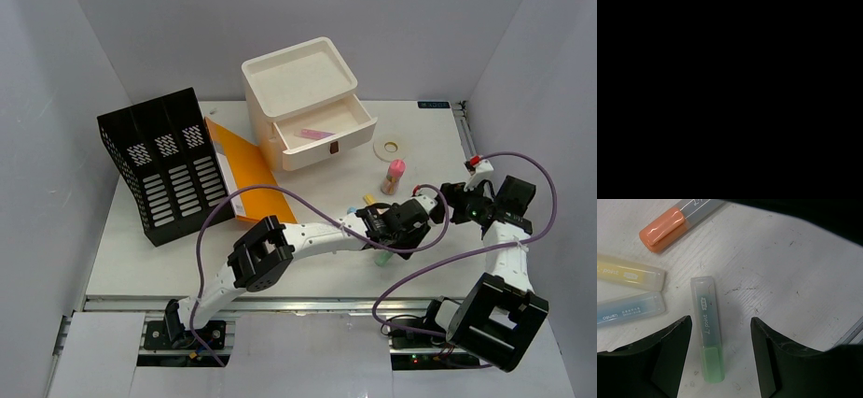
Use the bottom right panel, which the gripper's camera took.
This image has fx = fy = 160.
Query: how wide would u say the green highlighter at <707, 331> is
Result: approx. 21 millimeters
Query: I need the actual distance from the blue highlighter at <630, 308> to the green highlighter at <707, 331>, not the on-screen one.
Result: approx. 79 millimeters
Query: What's the span of the green highlighter at <707, 331> along its longest direction?
Result: approx. 116 millimeters
